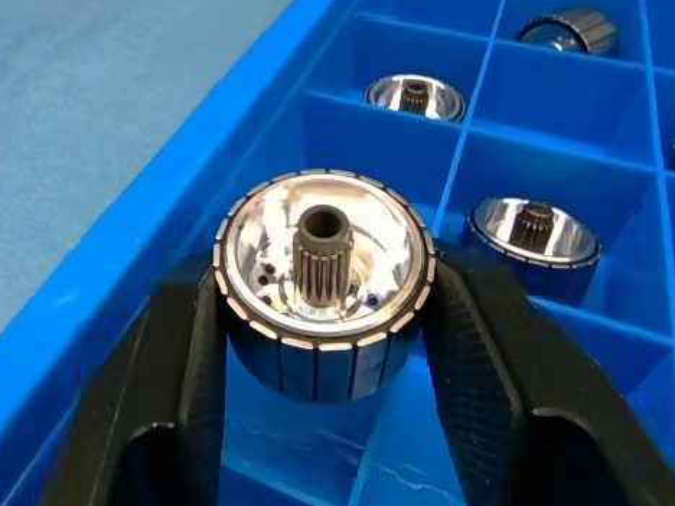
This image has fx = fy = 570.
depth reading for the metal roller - 4 inches
